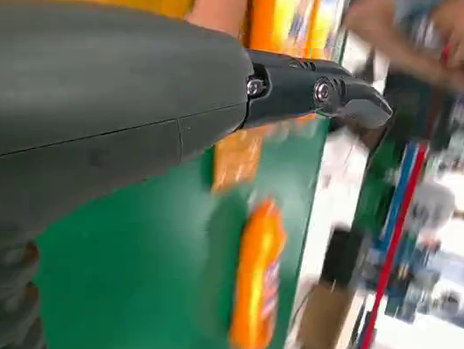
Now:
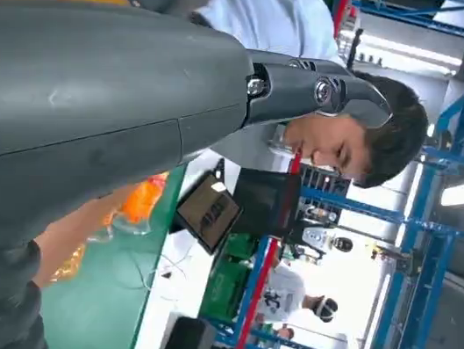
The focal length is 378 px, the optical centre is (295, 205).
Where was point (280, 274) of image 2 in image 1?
[427, 187]
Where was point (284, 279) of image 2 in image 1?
[432, 192]
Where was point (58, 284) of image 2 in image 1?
[242, 188]
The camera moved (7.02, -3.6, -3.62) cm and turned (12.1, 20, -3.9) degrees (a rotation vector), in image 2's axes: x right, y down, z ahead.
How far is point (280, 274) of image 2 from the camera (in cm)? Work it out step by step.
Same point in image 1: (427, 187)
Lens distortion: small
Corrected for the turn = (427, 187) rotated by (-12.1, -20, 3.9) degrees = (289, 271)
Shift in x = 289 - 280 = 9 px, too small to triangulate
Depth ≈ 268.1 cm
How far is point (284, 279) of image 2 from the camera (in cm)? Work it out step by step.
Same point in image 1: (432, 192)
Lens distortion: small
Corrected for the turn = (432, 192) rotated by (-12.1, -20, 3.9) degrees = (293, 276)
Shift in x = 293 - 284 = 9 px, too small to triangulate
Depth ≈ 267.8 cm
